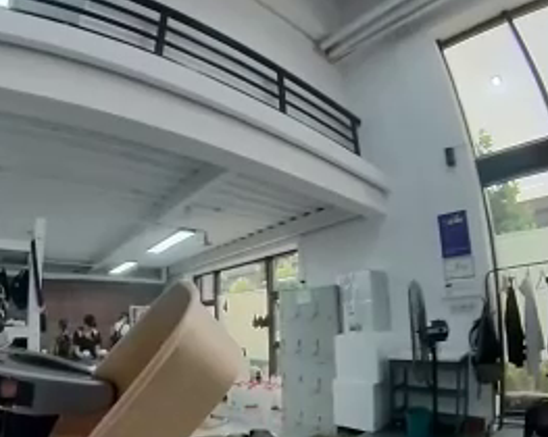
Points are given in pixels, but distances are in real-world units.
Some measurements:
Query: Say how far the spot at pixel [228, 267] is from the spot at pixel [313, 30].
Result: Roughly 396.5 centimeters in a straight line.
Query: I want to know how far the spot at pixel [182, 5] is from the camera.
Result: 276.7 centimeters or so.
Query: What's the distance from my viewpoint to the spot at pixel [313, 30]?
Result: That's 416.2 centimeters.
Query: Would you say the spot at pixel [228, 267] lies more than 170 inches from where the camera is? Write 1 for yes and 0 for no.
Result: 1
